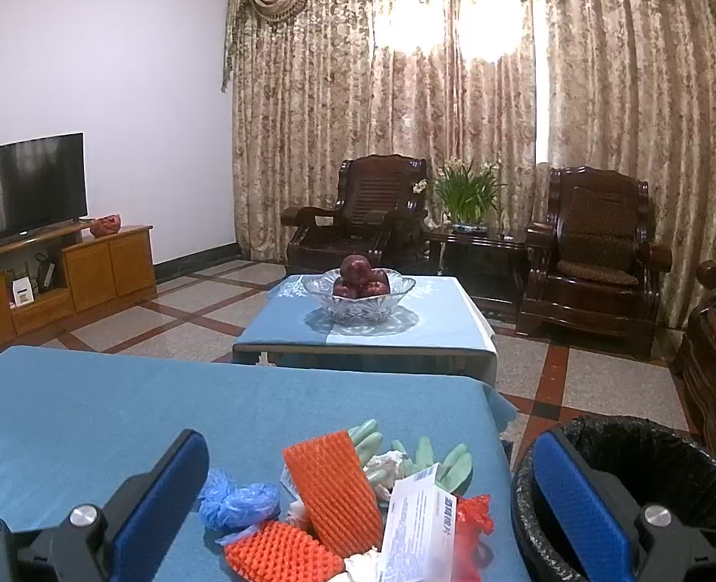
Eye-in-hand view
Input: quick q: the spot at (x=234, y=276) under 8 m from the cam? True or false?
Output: True.
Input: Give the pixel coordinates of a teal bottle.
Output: I can't spot any teal bottle.
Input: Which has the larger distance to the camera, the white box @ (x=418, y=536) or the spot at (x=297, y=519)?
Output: The spot at (x=297, y=519) is further.
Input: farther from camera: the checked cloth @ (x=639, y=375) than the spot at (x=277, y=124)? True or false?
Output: I can't find the checked cloth in this picture.
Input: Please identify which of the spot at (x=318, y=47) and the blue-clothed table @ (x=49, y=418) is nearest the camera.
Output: The blue-clothed table @ (x=49, y=418) is the nearer one.
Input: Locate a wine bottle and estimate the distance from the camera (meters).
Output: I don't see any wine bottle in this image.
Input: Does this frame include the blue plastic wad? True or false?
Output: True.
